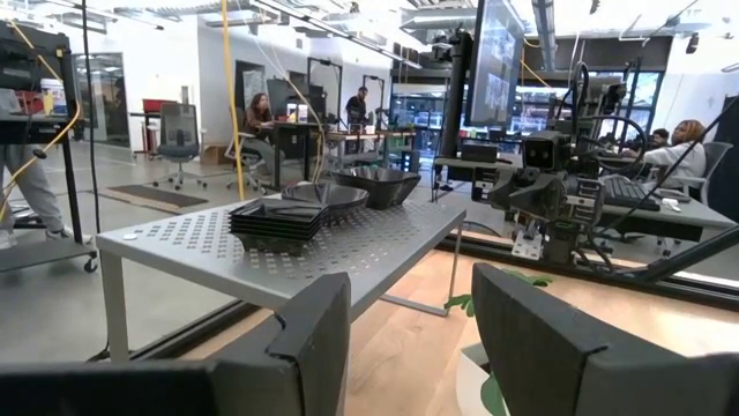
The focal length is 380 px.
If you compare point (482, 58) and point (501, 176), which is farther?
point (482, 58)

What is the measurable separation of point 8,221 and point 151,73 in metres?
3.286

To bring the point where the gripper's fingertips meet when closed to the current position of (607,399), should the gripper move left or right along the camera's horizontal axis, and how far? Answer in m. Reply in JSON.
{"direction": "right", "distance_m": 0.023}

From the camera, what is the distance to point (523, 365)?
0.076 metres

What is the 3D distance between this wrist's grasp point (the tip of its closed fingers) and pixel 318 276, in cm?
15.0

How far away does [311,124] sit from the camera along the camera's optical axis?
4711 millimetres

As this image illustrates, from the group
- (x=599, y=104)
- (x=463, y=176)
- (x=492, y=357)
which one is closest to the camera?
(x=492, y=357)

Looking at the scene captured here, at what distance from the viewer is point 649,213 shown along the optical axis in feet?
3.218

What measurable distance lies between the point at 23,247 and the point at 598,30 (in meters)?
6.341

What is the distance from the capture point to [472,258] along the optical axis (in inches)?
29.86

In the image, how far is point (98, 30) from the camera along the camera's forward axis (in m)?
4.898

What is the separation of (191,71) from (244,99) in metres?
0.900

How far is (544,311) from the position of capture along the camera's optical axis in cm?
7.3

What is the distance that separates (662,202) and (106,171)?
5885 millimetres

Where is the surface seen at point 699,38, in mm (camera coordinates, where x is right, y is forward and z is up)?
(4048, 4585, 2138)

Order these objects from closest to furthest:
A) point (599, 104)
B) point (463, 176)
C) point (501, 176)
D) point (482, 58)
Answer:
point (501, 176) → point (599, 104) → point (482, 58) → point (463, 176)

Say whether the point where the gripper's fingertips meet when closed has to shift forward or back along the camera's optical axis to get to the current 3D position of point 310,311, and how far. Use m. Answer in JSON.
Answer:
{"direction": "back", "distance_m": 0.034}

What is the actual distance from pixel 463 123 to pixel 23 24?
2478 mm

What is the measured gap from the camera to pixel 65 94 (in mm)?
2161

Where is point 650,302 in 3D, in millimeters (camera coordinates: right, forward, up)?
(456, 605, -148)

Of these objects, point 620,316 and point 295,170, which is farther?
point 295,170

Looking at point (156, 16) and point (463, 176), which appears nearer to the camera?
point (463, 176)

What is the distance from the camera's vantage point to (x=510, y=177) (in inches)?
20.55

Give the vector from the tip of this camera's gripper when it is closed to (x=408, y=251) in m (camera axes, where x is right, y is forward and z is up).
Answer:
(0.020, 0.204, -0.014)

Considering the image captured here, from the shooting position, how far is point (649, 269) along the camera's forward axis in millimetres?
656

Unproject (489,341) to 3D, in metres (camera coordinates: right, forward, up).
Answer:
(0.029, 0.093, -0.032)

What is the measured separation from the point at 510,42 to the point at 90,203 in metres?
4.010
